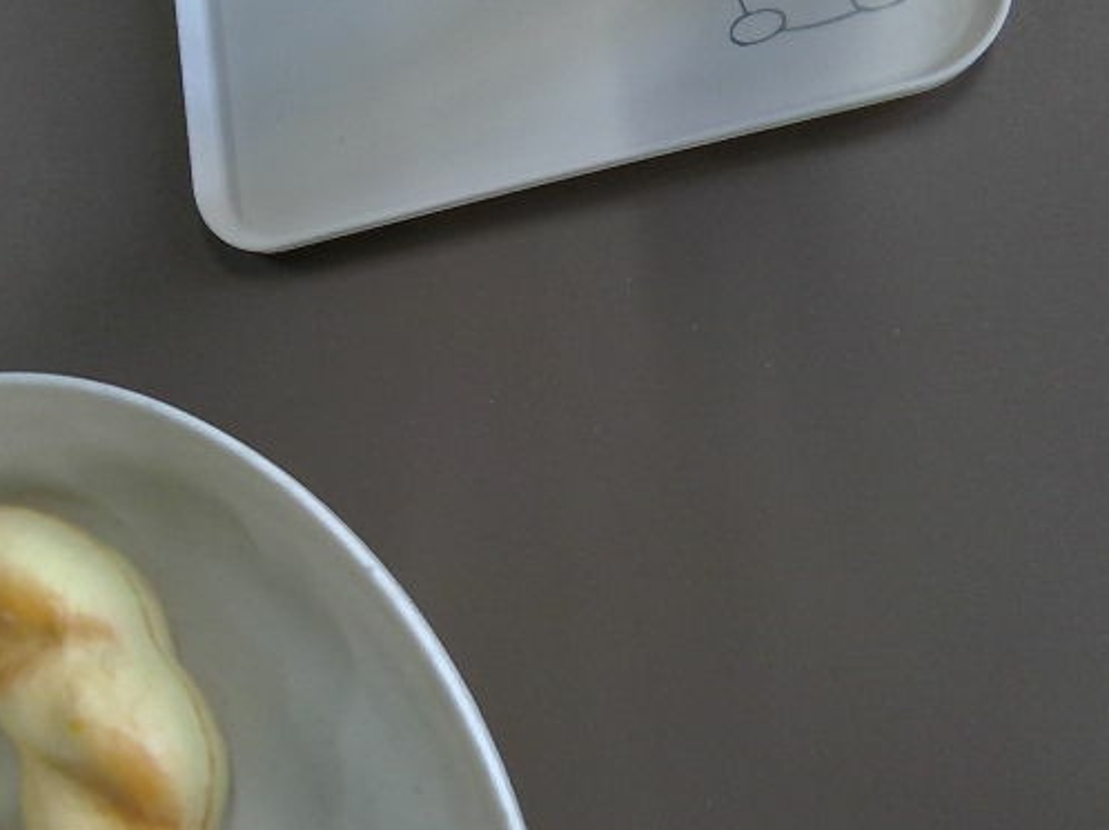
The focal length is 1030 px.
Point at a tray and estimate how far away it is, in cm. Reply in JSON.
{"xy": [381, 72], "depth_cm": 41.4}
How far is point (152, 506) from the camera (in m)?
0.180
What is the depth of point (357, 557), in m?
0.163
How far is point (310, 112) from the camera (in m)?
0.423
